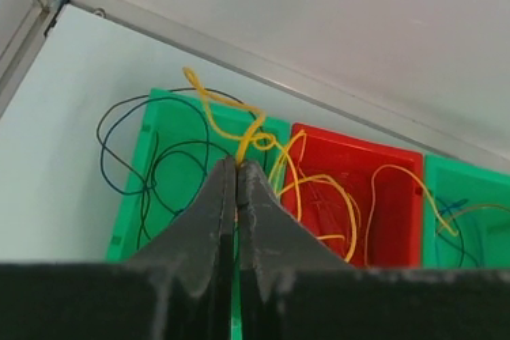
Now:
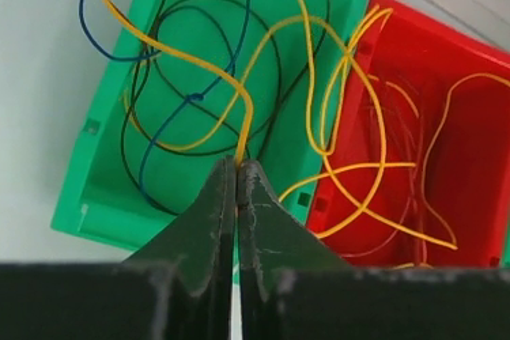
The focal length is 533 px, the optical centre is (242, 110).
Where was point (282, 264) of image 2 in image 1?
on the gripper
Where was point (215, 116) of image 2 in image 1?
hidden
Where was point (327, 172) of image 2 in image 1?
hidden
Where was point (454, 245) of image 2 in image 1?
hidden
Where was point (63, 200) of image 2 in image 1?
hidden
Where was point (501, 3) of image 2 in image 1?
[405, 110]
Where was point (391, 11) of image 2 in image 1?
[304, 134]
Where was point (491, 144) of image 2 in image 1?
[402, 214]
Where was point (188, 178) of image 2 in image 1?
hidden
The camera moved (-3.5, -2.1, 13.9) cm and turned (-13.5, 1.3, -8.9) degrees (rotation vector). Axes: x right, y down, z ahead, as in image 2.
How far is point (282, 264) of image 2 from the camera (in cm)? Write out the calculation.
Match in image 1: it moves with the camera, so can't triangulate
Estimated depth: about 7.9 cm
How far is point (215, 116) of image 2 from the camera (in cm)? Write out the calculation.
Match in image 1: hidden, so can't triangulate
Estimated depth: about 34.1 cm
